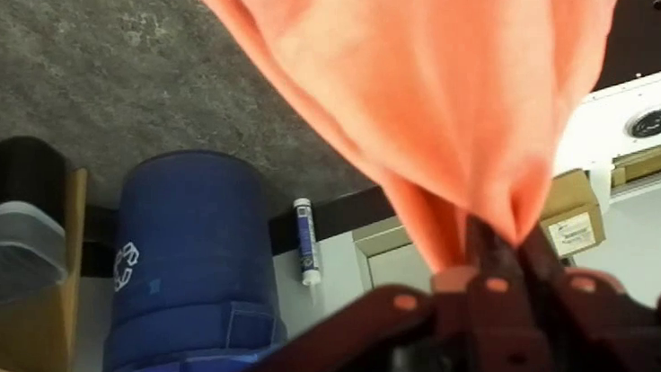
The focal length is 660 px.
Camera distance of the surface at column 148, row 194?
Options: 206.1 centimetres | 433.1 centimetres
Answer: 206.1 centimetres
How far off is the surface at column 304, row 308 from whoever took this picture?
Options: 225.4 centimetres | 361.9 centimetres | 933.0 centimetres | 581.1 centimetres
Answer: 225.4 centimetres
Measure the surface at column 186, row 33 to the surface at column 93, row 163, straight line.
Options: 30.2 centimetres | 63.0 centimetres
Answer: 63.0 centimetres
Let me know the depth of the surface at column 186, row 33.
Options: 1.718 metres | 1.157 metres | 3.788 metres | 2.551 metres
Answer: 1.718 metres
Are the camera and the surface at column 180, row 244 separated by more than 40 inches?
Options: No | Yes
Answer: Yes
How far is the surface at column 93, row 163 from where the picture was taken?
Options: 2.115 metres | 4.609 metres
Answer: 2.115 metres
